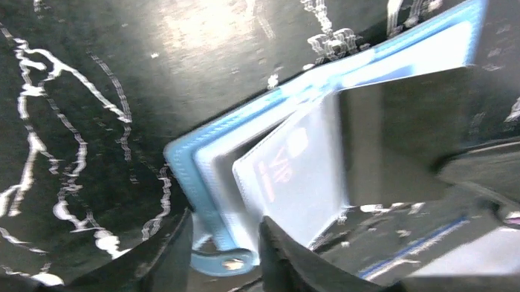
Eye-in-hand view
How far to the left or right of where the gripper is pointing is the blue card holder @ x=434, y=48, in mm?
right 104 mm
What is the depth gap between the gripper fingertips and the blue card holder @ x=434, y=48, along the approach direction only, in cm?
6.8 cm
